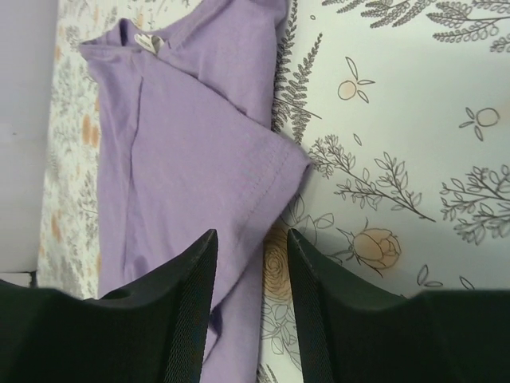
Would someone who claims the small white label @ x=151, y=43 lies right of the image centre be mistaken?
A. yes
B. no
A
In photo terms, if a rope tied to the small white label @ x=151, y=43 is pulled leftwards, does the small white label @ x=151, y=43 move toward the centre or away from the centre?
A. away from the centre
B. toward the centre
A
